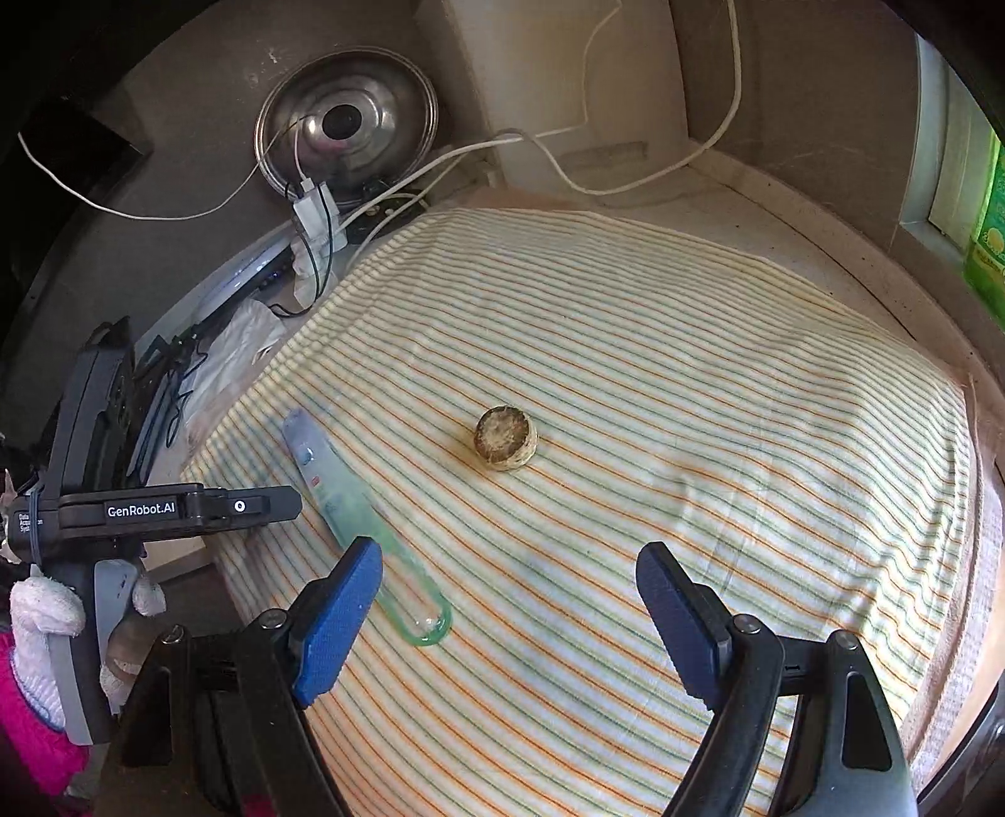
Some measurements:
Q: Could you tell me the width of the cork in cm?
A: Approximately 3.5 centimeters
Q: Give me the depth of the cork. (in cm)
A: Approximately 20.1 centimeters
